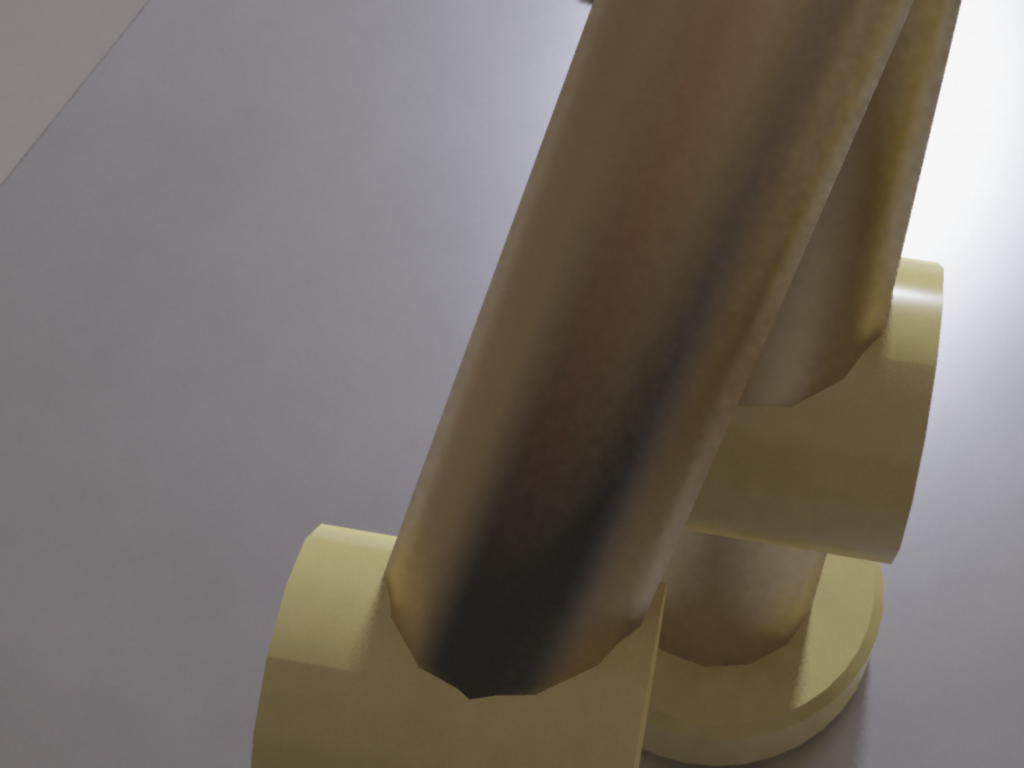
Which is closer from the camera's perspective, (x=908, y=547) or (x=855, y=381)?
(x=855, y=381)

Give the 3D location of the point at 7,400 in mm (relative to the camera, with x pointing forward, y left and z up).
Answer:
(847, 201, -7)

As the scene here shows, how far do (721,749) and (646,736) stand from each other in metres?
0.027

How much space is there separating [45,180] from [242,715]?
26.0cm

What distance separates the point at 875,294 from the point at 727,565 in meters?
0.130

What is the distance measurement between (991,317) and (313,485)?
28.2 cm

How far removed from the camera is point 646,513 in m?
0.535

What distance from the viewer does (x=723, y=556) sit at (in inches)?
26.41

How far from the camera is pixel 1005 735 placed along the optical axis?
77.3 centimetres

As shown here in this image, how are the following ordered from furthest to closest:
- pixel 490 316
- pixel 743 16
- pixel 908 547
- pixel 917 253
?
pixel 917 253 → pixel 908 547 → pixel 490 316 → pixel 743 16

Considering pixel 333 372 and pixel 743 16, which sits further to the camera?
pixel 333 372

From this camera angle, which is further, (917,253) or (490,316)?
(917,253)

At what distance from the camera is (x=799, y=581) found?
0.705 meters

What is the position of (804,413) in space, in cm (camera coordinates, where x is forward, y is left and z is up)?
(60.0, -8.3, -0.8)

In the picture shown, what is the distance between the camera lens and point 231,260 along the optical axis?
0.879 m

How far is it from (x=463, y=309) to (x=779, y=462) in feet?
0.925

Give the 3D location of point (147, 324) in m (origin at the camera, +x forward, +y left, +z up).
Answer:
(0.864, 0.148, 0.024)

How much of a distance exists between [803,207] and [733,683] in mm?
284

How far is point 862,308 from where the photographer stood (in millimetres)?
580

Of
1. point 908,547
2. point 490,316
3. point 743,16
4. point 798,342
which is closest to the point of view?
point 743,16

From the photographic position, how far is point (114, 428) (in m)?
0.840

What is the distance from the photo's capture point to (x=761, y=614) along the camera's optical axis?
0.712 meters

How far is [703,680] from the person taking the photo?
747mm
